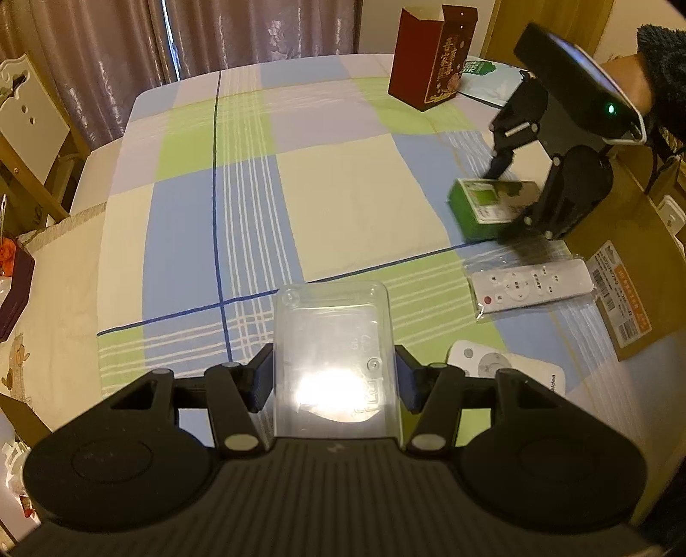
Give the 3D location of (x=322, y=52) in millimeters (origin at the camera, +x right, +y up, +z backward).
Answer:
(-61, 1008, -1210)

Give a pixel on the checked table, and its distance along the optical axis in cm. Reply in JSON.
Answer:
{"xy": [351, 180], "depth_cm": 32.5}

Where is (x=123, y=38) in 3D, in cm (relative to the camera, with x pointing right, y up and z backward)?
(-85.6, 94.8, -79.9)

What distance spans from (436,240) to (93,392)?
59.1 centimetres

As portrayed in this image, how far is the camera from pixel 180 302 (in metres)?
0.246

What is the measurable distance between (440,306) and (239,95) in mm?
405

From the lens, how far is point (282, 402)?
0.124 m

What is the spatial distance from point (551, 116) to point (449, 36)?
23.1cm

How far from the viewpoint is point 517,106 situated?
21.6 centimetres

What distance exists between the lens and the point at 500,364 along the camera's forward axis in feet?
0.708

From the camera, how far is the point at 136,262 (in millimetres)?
262

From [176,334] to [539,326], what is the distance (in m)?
0.316

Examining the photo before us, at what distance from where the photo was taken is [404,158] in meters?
0.349

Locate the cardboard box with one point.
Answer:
[621, 240]

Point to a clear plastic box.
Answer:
[334, 355]

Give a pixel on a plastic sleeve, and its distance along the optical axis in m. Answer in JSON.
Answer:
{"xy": [531, 285], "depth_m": 0.256}

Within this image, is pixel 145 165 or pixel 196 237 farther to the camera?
pixel 145 165

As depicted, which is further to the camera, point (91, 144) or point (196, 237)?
point (91, 144)

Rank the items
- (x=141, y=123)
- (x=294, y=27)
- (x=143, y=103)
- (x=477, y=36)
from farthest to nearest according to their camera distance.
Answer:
(x=294, y=27) > (x=477, y=36) > (x=143, y=103) > (x=141, y=123)

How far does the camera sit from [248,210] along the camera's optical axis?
0.299 m

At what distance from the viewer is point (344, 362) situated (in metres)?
0.130
